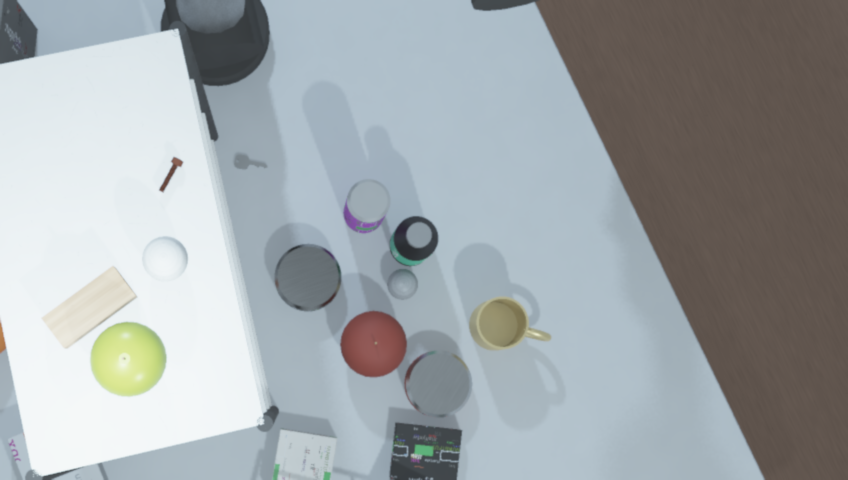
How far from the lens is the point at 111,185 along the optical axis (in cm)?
125.9

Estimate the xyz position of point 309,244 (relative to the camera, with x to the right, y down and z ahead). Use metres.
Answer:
(-0.146, 0.006, 1.798)

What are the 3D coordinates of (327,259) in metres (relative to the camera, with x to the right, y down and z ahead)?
(-0.122, 0.025, 1.796)

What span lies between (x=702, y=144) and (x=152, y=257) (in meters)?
1.76

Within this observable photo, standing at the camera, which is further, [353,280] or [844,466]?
[844,466]

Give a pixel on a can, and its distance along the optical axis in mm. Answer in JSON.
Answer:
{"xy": [366, 205], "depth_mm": 1707}

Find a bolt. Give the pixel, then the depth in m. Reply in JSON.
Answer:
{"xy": [171, 172], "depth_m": 1.258}

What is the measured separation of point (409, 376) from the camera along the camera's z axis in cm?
179.1

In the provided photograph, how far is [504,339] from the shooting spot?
1837mm

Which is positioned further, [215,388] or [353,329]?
[353,329]

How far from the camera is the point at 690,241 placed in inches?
108.87

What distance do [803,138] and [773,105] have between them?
0.290ft

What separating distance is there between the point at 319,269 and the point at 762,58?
4.469 feet

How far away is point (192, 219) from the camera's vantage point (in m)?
1.26

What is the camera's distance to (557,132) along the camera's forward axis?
187.6 centimetres

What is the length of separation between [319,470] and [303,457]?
26mm

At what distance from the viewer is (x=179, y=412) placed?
4.081 ft

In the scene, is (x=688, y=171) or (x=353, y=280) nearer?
(x=353, y=280)

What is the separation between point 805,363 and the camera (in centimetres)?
276.2
